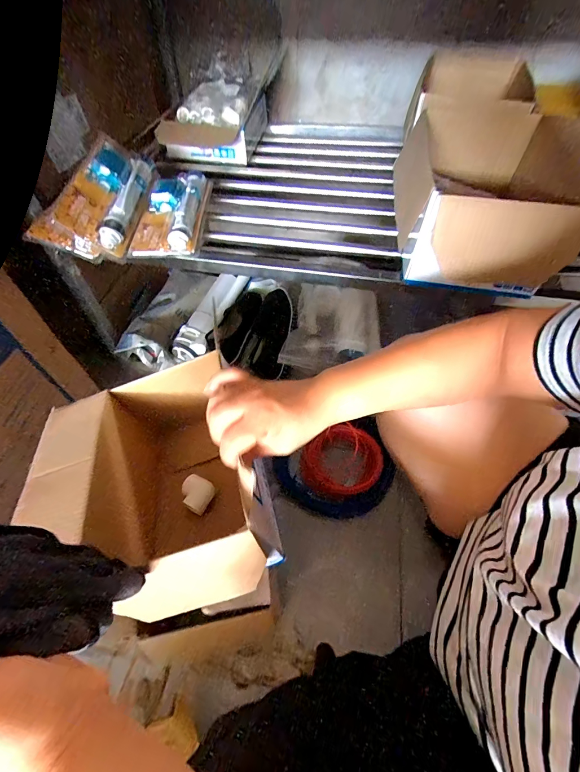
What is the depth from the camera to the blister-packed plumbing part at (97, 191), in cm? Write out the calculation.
Edges: (116, 142), (51, 247)
Real size across the view ~ 22.6 cm
Apparent size = sqrt((116 - 51)**2 + (247 - 142)**2) = 123 px
Focal length ~ 340 px
Depth = focal length * real size / apparent size = 340 * 22.6 / 123 = 62.5 cm
